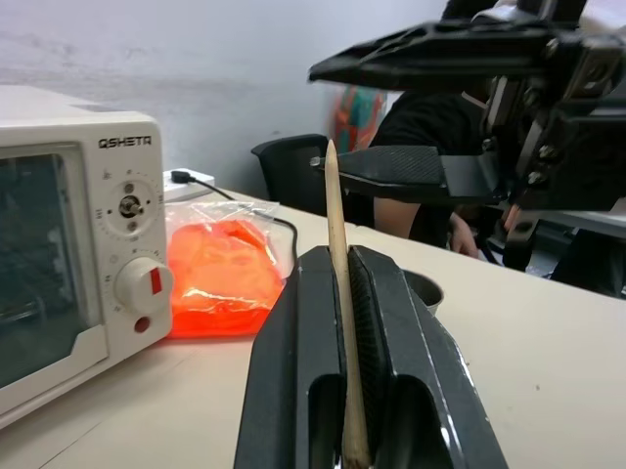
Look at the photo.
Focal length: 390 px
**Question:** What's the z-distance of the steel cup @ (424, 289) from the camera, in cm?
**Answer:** 31.9 cm

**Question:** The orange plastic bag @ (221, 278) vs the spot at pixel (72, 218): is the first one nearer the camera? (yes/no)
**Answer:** no

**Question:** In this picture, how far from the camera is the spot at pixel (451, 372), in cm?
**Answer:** 6.0 cm

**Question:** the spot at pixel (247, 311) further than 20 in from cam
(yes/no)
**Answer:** no

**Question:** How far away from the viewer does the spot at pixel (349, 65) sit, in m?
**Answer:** 0.121 m

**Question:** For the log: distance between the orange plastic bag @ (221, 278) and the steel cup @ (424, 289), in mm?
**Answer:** 190 mm

